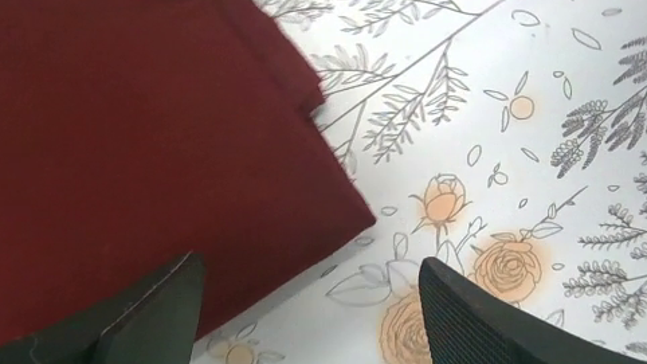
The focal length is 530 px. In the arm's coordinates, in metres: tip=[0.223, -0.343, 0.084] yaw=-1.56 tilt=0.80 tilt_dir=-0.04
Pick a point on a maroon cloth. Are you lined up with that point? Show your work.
Maroon cloth: pixel (94, 129)
Spot straight below the gripper: (302, 246)
Offset right in the image: about -0.073 m
Offset up in the image: about 0.042 m
Image right, in the arm's axes = (cos(yaw), sin(yaw)) = (cos(-1.56), sin(-1.56)) = (0.011, -1.000)
Image up, in the arm's axes = (-sin(yaw), cos(yaw)) = (1.000, 0.011)
Move = offset right * image right + offset up * image up = -0.073 * (0.011, -1.000) + 0.042 * (1.000, 0.011) = (0.041, 0.073) m
New position = tip + move = (0.223, -0.343) + (0.041, 0.073) = (0.264, -0.270) m
Length of the move = sqrt(0.041^2 + 0.073^2) = 0.084 m
Lined up (within 0.02 m)? 0.084 >= 0.02, so no
